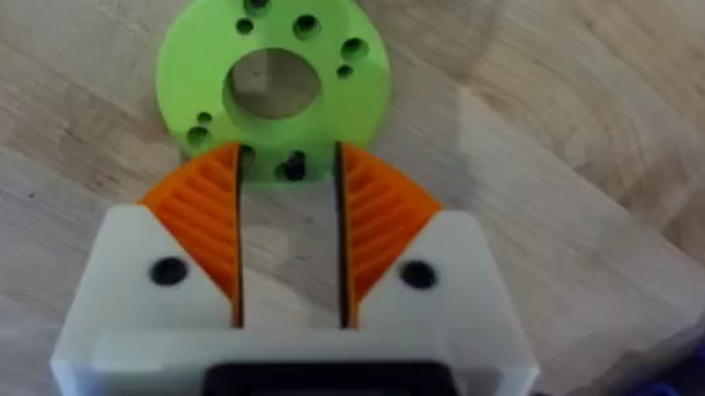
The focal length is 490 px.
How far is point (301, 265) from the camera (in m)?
0.26
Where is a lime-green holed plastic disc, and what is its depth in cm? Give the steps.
Position in the image: (273, 6)
Opposite edges: (157, 76), (389, 76)
Apparent size = 389 - 157 = 232 px
True size ~ 8.7 cm
Depth = focal length * true size / apparent size = 490 * 8.7 / 232 = 18.4 cm
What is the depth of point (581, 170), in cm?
23.1
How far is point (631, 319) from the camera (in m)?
0.28
